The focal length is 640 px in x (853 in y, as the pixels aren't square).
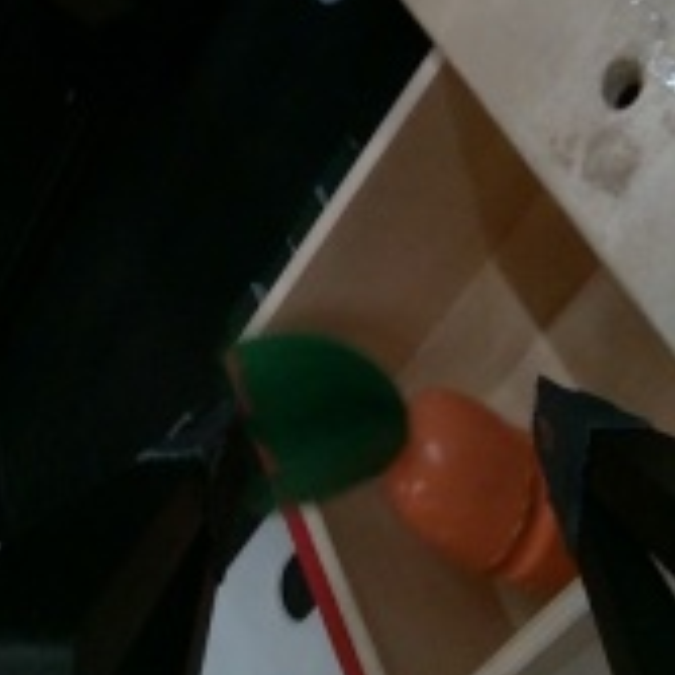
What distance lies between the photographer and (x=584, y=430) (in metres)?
0.12

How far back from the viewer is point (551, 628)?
0.515 feet

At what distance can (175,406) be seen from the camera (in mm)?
445

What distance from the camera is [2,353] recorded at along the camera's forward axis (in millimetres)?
631

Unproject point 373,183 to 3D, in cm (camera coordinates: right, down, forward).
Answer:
(1.3, -4.2, 23.2)

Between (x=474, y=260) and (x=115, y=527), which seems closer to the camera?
(x=115, y=527)

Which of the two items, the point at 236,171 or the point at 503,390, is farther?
the point at 236,171

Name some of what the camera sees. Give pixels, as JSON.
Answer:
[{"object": "carrot", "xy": [474, 487]}]

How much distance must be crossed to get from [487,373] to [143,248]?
0.31 metres

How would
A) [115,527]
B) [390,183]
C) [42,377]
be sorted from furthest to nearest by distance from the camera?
[42,377] → [390,183] → [115,527]

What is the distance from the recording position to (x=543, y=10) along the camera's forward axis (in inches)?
7.36

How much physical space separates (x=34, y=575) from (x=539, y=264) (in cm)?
24.8

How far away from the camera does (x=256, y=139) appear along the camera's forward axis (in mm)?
439

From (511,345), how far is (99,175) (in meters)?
0.42

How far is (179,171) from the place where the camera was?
1.615 ft

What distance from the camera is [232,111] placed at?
46.2cm

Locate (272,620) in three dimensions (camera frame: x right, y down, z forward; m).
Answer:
(-0.036, 0.119, 0.355)

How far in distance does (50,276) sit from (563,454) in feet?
1.86
